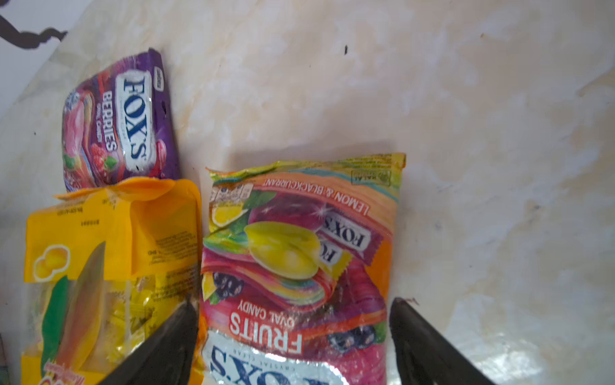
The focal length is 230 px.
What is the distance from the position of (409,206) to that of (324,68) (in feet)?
0.357

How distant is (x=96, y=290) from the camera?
0.146 m

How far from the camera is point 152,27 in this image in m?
0.242

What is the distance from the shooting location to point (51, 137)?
30.1 cm

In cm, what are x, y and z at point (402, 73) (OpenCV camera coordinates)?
(6.1, -7.2, 14.9)

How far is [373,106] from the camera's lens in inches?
6.03

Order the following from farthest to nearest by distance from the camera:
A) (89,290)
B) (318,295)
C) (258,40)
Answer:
(258,40), (89,290), (318,295)

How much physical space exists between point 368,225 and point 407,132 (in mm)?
63

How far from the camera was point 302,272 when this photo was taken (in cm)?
12.3

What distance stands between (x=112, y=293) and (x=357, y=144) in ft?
0.600

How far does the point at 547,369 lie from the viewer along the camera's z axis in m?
0.119

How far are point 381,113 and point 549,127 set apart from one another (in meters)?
0.082

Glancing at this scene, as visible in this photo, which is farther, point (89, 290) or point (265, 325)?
point (89, 290)

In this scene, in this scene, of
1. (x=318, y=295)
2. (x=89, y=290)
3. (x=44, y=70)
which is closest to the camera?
(x=318, y=295)

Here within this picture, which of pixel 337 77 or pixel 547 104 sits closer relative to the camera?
pixel 547 104

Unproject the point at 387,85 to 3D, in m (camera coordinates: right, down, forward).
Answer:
(0.052, -0.067, 0.151)

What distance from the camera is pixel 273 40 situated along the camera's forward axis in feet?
0.606

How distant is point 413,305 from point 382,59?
145mm

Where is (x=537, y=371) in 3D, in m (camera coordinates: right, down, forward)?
(0.108, 0.079, 0.120)

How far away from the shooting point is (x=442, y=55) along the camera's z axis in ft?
0.466

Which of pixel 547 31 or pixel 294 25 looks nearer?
pixel 547 31

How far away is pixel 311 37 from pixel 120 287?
0.210 m

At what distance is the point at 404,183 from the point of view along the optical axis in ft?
0.474
